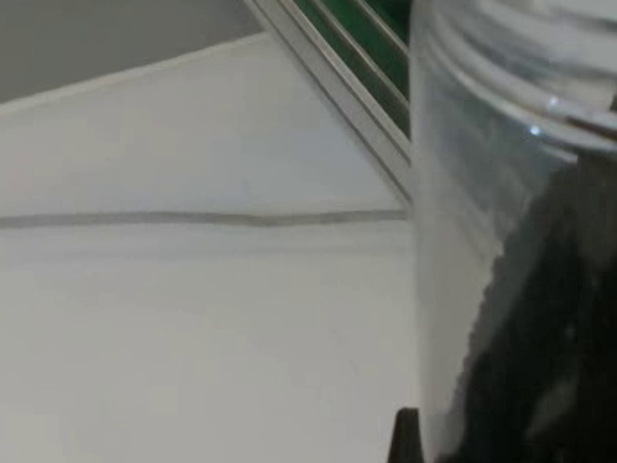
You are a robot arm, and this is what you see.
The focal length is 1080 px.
Q1. Who's closer to the camera, the point at (x=124, y=244) or the point at (x=74, y=84)? Reply in plain English.
A1. It looks like the point at (x=124, y=244) is nearer.

Q2. Need depth of the point at (x=262, y=365) from the camera. Reply in plain English.
A2. Looks like 669 millimetres.

Q3. Give me the depth of the point at (x=102, y=294). Reply in plain English.
A3. I'd estimate 727 millimetres.

Q4. Of the two, the point at (x=167, y=47) and the point at (x=335, y=286), which is closest to the camera? Reply in plain English.
A4. The point at (x=335, y=286) is closer.

Q5. Report the depth value at the point at (x=346, y=2). Reply in plain English.
A5. Somewhere near 835 millimetres.

